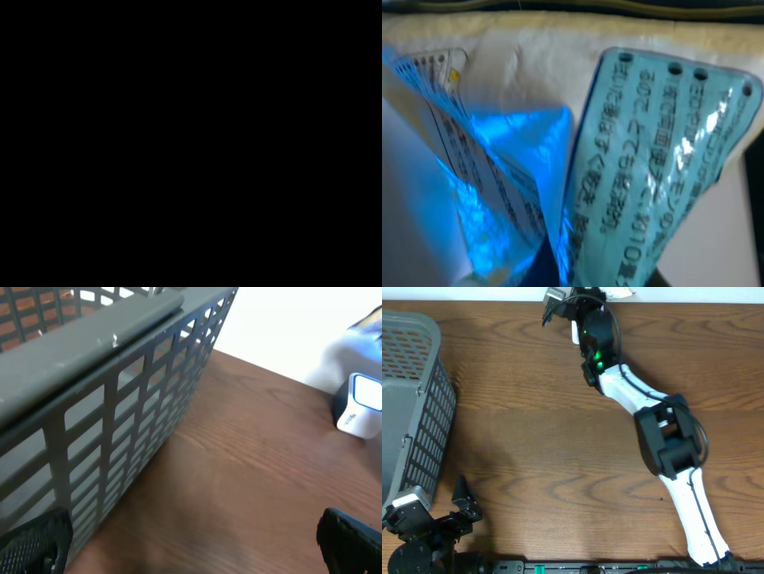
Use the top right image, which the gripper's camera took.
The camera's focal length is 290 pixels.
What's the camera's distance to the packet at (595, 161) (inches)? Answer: Approximately 2.5 in.
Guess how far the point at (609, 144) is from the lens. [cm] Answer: 6.3 cm, roughly.
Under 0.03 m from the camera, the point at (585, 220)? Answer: no
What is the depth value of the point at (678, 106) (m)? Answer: That's 0.064 m.
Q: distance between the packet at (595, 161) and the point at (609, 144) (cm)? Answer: I'd say 0.5 cm.
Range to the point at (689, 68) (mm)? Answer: Its depth is about 66 mm.
